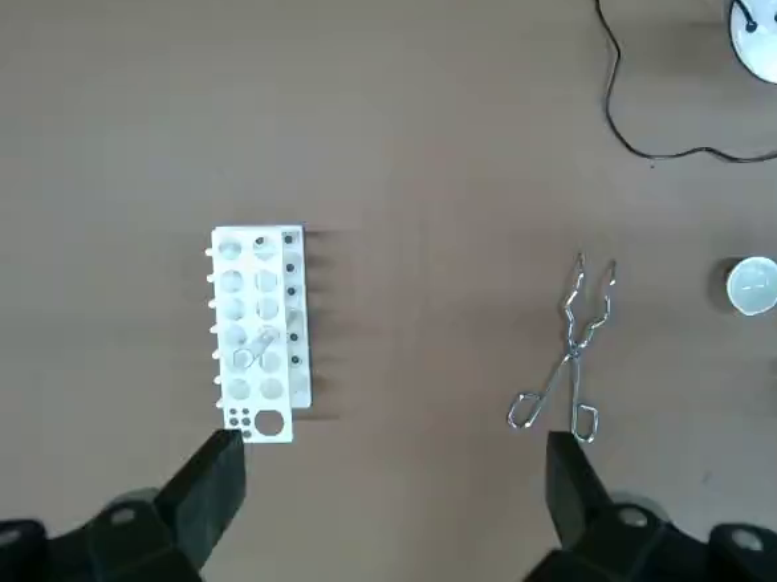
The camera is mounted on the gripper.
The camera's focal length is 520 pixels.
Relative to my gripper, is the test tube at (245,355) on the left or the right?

Left.

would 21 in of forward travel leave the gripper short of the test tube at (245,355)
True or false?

False.

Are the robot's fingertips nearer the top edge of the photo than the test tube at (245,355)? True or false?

False.

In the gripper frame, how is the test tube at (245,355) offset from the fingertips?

7.1 in left; 3.2 in down; 13.8 in forward.

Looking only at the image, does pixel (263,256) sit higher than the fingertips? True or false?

True.

